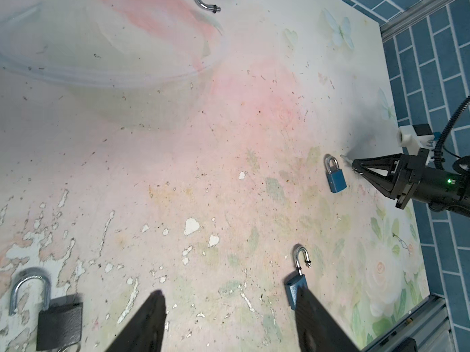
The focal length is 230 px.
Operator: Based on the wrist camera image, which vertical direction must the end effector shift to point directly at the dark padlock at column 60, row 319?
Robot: down
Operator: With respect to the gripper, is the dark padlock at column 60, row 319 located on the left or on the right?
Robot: left
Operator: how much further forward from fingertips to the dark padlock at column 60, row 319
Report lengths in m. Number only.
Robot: 0.062
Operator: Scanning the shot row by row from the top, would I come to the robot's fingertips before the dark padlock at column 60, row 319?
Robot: yes
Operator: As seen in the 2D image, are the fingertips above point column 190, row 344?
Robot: yes
